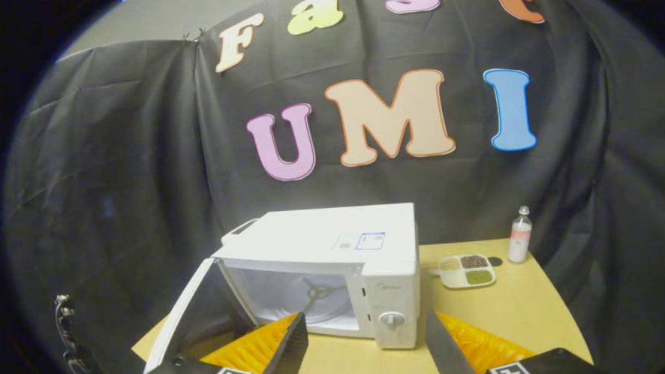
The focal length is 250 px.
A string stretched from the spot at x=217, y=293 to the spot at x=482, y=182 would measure 791 mm.
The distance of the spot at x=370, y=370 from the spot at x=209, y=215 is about 984 mm.
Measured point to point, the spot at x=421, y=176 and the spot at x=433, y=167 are 48 mm apart.
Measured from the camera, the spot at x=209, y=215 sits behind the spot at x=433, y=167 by 345 mm.
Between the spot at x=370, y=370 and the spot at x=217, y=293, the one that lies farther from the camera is the spot at x=217, y=293.
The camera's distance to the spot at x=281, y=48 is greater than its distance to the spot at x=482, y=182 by 105 mm.
